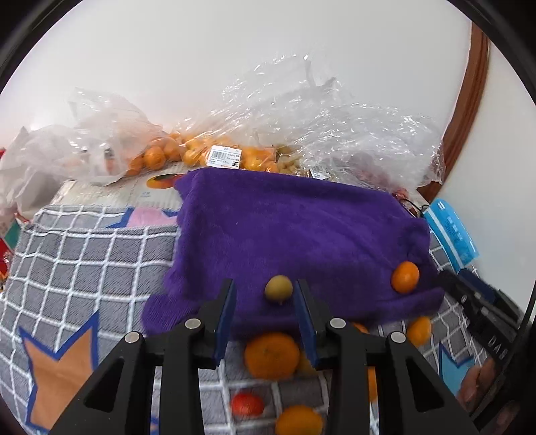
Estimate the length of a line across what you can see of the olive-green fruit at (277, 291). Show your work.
Real span: about 2.4 cm
Opposite edges: (275, 301), (283, 275)
Span in the image = sqrt((283 - 275)^2 + (301 - 275)^2) = 27 px
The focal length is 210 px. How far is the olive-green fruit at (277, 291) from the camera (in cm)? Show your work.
Depth = focal length * real span / span in the image = 210 * 2.4 / 27 = 18.7 cm
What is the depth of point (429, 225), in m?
0.332
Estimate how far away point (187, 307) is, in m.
0.130
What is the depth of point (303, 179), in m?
0.291
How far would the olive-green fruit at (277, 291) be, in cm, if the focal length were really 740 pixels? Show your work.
Depth = focal length * real span / span in the image = 740 * 2.4 / 27 = 65.8 cm
